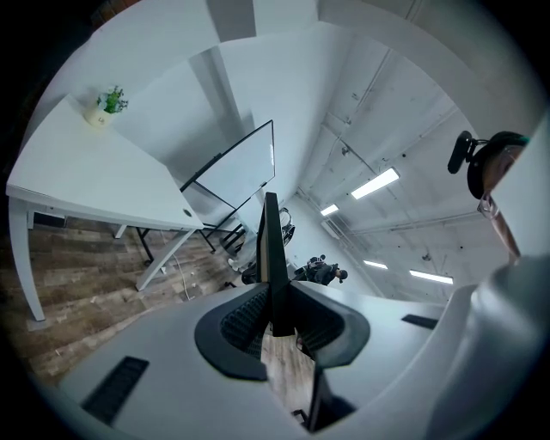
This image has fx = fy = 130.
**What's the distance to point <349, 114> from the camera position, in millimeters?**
approx. 1489 mm

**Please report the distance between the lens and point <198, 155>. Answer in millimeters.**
approx. 1082 mm

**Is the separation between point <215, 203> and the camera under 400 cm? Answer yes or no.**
yes

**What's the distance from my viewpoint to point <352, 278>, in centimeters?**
approx. 451.4 cm

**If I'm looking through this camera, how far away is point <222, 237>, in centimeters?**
approx. 305.6 cm

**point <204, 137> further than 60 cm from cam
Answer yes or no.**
yes

